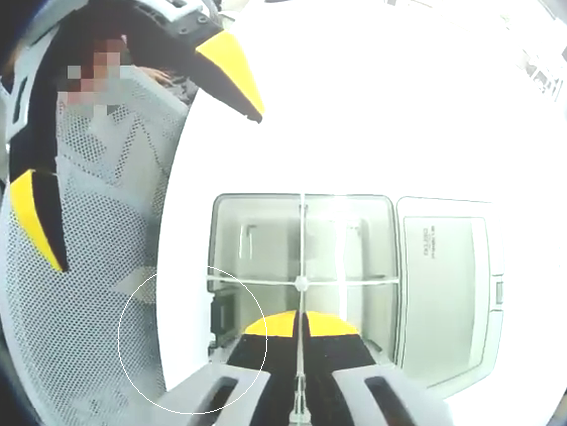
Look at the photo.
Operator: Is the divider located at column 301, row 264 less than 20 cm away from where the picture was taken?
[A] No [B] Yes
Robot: B
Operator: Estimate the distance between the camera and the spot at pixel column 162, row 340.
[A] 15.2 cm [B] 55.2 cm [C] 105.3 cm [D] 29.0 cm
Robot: A
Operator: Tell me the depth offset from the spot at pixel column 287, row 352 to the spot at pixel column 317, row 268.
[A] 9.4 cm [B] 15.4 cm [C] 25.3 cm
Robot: A
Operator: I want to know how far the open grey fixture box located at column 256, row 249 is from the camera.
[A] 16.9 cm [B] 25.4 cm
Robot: A
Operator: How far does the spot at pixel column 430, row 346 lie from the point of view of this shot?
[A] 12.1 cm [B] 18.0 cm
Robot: A
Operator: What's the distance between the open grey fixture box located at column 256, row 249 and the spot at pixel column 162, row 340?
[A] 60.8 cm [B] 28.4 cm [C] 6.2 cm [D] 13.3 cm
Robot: D
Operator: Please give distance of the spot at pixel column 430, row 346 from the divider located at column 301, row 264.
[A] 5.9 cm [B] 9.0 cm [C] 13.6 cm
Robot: C
